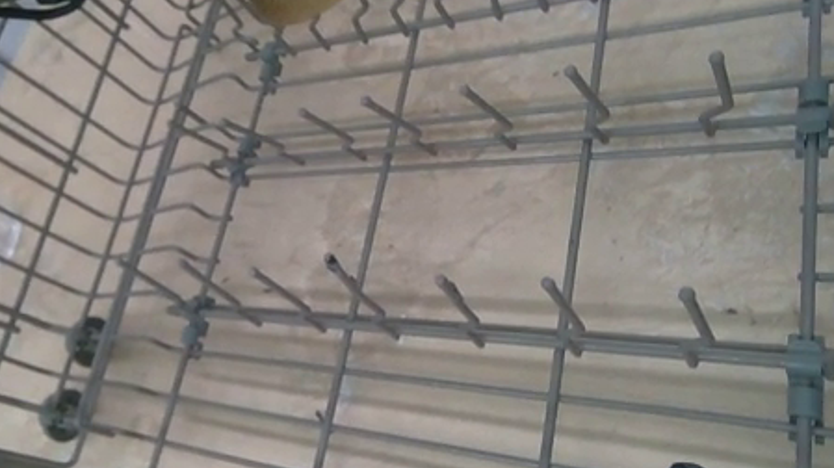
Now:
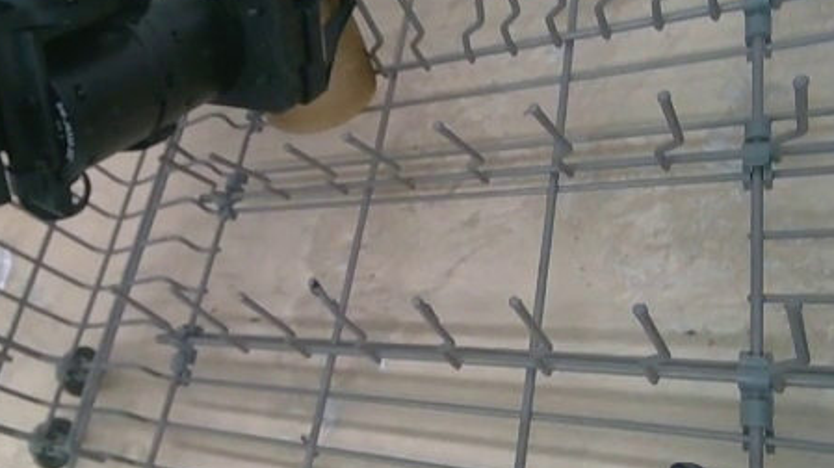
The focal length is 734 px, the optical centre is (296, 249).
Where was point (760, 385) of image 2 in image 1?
[811, 371]
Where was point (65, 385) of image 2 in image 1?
[75, 355]
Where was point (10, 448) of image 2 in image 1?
[20, 419]
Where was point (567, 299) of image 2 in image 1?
[598, 274]
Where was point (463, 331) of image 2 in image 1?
[486, 306]
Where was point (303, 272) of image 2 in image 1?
[319, 241]
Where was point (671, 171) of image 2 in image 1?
[714, 138]
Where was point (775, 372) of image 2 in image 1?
[830, 358]
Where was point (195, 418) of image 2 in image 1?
[208, 392]
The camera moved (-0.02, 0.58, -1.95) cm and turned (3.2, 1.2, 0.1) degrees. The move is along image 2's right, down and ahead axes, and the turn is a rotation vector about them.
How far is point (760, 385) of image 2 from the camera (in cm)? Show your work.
In image 1: (811, 371)
Lens distortion: small
Without the rotation = (811, 371) rotated by (-3.2, -1.2, -0.1) degrees = (794, 411)
Shift in x = 794 − 760 = 34 px
Pixels from centre = 794 − 296 = 498 px
Depth = (focal length × move right − pixels from centre × move ahead) ÷ shift = (734 × (-0.02) − 498 × (-1.95)) ÷ 34 = (-14.68 − (-971.1)) ÷ 34 = 956.42 ÷ 34 = 28.1 cm
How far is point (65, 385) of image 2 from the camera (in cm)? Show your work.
In image 1: (75, 355)
Lens distortion: small
Without the rotation = (75, 355) rotated by (-3.2, -1.2, -0.1) degrees = (56, 398)
Shift in y = 398 − 385 = 13 px
Pixels from centre = 398 − 249 = 149 px
Depth = (focal length × move down − pixels from centre × move ahead) ÷ shift = (734 × 0.58 − 149 × (-1.95)) ÷ 13 = (425.72 − (-290.55)) ÷ 13 = 716.27 ÷ 13 = 55.1 cm
